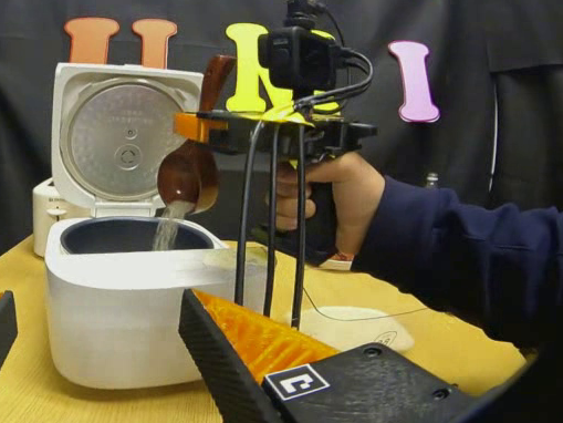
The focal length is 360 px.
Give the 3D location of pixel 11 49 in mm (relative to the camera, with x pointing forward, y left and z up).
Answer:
(602, 649, 464)

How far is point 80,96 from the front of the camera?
36.9 cm

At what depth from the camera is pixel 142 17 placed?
28.79 inches

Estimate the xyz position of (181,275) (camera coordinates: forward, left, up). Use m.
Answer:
(0.273, 0.075, -0.059)

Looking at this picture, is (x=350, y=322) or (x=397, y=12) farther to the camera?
(x=397, y=12)

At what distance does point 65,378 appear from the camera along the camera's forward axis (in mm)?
269

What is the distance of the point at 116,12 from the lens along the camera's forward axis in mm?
702

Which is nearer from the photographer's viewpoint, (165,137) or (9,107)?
(165,137)

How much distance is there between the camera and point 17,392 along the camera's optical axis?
238 millimetres

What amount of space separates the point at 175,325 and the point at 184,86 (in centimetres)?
35.0

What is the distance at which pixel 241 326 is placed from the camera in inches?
5.04

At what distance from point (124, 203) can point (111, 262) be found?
0.800ft

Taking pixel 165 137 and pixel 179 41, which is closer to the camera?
pixel 165 137

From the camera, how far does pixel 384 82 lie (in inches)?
38.23

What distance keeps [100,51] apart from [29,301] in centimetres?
71.0

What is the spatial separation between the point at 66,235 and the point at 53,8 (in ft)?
2.48

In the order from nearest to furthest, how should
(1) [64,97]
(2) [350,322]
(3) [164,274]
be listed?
(3) [164,274], (1) [64,97], (2) [350,322]

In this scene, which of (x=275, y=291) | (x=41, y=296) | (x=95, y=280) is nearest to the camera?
(x=95, y=280)

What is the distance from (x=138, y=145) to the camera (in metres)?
0.45

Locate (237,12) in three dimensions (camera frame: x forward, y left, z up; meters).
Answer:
(0.813, 0.071, 0.590)

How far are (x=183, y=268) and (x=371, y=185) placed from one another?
0.18 m

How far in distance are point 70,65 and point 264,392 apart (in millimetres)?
439

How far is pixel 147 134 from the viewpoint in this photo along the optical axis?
0.45 m
